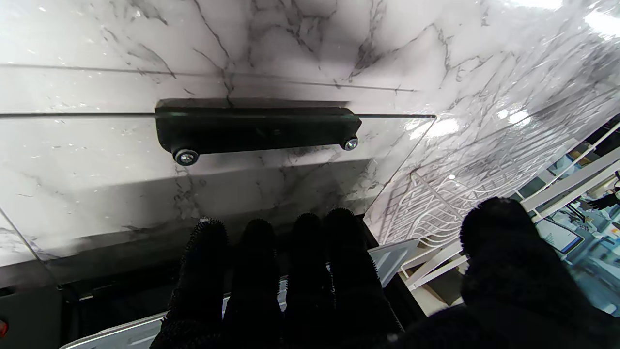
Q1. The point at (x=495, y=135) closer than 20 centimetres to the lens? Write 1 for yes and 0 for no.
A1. 0

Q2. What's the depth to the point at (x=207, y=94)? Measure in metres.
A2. Looks like 0.14 metres.

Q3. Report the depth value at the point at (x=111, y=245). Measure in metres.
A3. I'd say 0.20 metres.

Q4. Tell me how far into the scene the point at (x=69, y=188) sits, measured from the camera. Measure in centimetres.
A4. Its depth is about 15 centimetres.

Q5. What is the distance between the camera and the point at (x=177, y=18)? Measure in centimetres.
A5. About 11 centimetres.

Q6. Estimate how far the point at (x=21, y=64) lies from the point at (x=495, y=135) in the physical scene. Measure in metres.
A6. approx 0.45 metres

